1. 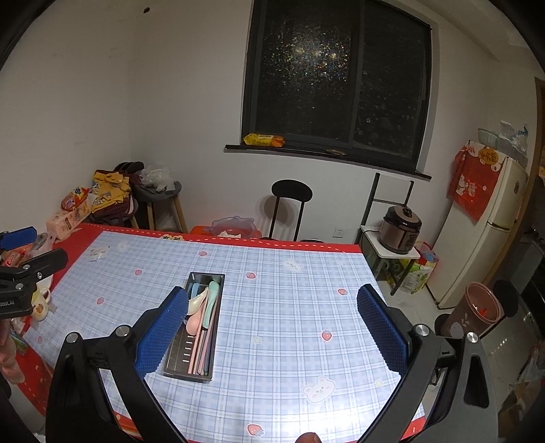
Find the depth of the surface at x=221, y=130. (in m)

Roughly 1.20 m

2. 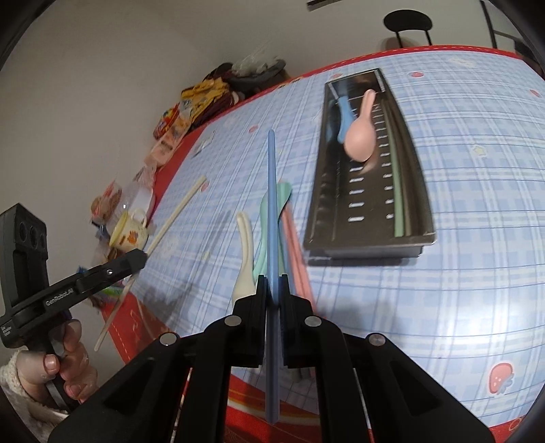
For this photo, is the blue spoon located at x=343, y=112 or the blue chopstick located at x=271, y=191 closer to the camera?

The blue chopstick

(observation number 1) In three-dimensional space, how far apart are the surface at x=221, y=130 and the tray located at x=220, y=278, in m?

Roughly 1.02 m

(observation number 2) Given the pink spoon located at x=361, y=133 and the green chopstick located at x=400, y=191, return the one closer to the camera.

The green chopstick

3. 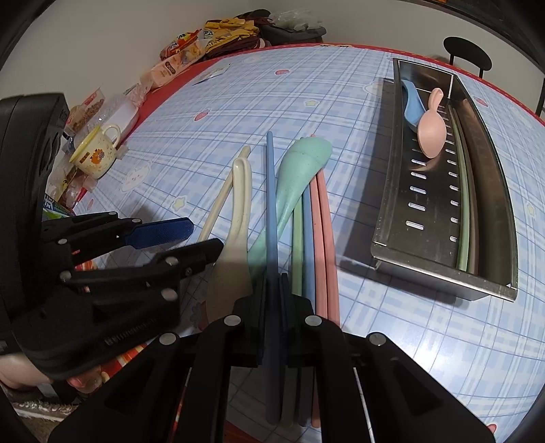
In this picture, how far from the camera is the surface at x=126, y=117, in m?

Roughly 0.35 m

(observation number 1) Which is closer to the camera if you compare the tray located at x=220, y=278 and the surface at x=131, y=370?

The surface at x=131, y=370

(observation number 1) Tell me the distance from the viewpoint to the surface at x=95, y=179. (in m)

Roughly 0.88 m

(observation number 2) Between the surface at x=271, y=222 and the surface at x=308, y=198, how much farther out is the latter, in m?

Roughly 0.08 m

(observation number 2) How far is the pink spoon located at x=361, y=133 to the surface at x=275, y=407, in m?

Roughly 0.25 m

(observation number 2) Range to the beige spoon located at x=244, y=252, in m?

Roughly 0.24 m

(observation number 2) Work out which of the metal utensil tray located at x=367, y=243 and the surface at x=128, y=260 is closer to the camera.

The metal utensil tray located at x=367, y=243

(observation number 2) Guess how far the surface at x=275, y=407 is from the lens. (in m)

Roughly 0.08 m

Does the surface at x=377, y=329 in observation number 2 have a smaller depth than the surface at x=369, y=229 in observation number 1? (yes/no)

Yes

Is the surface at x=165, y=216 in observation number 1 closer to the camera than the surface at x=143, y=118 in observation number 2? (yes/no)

No

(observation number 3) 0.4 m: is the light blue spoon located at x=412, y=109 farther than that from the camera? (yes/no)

No

